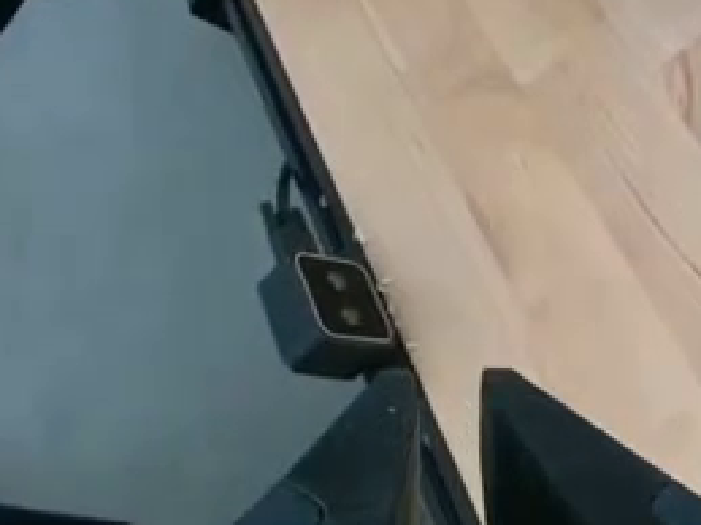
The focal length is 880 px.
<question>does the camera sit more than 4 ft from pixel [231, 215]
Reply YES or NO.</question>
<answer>YES</answer>
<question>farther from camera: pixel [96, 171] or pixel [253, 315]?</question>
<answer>pixel [96, 171]</answer>
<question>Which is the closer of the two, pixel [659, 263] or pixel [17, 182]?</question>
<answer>pixel [659, 263]</answer>
